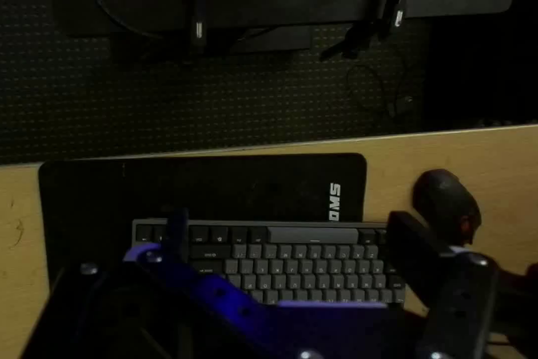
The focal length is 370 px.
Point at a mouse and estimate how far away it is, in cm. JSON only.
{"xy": [446, 205], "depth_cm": 46.3}
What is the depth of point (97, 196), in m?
0.434
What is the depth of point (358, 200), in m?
0.481
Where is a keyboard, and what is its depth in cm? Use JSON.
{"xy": [311, 264], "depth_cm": 46.9}
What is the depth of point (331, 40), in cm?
115.2
